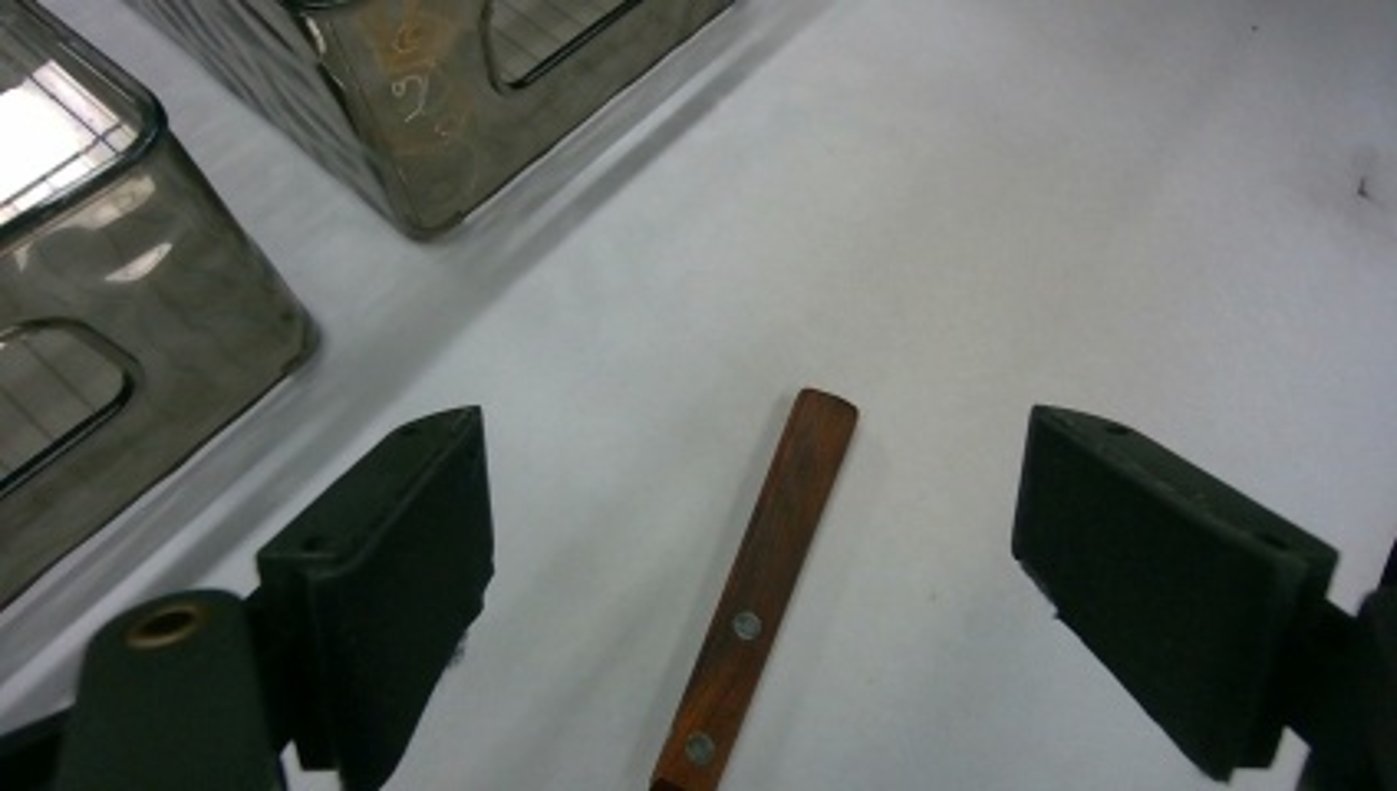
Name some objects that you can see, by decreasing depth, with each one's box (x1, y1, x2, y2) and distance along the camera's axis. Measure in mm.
brown wooden handle utensil: [652, 389, 857, 791], 176 mm
gray transparent plastic bin: [128, 0, 731, 237], 160 mm
gray transparent plastic bin: [0, 0, 316, 606], 133 mm

